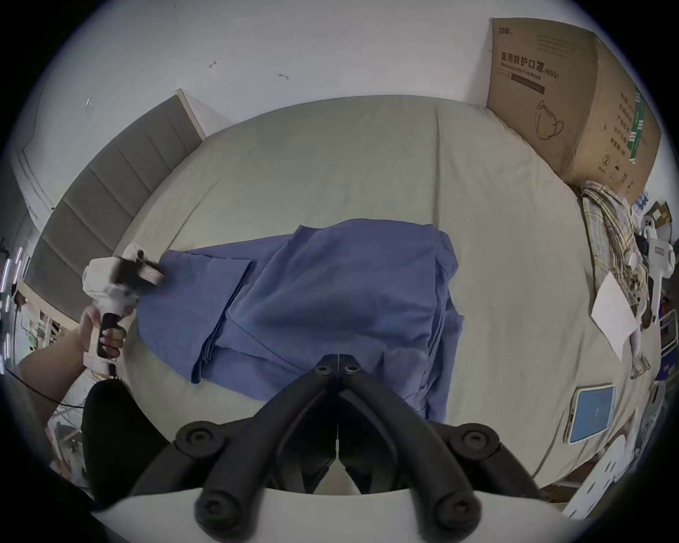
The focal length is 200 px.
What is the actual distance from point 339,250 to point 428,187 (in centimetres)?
19.1

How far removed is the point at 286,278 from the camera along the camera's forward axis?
19.4 cm

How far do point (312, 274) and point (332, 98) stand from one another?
3.030 ft

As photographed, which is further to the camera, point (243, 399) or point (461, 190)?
point (461, 190)

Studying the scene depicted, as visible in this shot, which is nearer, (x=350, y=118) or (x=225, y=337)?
(x=225, y=337)

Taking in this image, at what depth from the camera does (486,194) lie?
0.25 meters

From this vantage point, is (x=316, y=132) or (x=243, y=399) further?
(x=316, y=132)

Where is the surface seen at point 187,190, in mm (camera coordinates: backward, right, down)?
(-446, -443, -238)

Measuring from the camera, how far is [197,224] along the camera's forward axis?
1.099 ft

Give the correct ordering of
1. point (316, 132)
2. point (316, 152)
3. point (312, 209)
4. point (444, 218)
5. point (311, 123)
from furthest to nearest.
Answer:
point (311, 123), point (316, 132), point (316, 152), point (312, 209), point (444, 218)

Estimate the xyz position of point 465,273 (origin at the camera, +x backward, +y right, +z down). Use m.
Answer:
(-0.198, 0.142, 0.002)

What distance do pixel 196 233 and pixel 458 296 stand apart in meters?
0.43

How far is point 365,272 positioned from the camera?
0.596 feet

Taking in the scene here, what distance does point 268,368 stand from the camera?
0.17 meters

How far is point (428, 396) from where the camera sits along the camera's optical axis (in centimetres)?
13.8

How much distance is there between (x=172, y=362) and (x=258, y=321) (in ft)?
0.46

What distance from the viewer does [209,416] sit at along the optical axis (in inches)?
6.20

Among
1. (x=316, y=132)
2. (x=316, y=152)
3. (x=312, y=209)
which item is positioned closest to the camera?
(x=312, y=209)

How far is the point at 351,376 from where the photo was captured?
8.1 cm

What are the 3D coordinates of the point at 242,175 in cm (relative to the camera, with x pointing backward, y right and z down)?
(-39.4, -22.3, -22.3)

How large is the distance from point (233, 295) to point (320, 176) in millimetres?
243

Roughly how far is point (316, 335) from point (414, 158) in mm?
346

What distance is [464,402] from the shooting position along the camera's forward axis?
13.6 cm
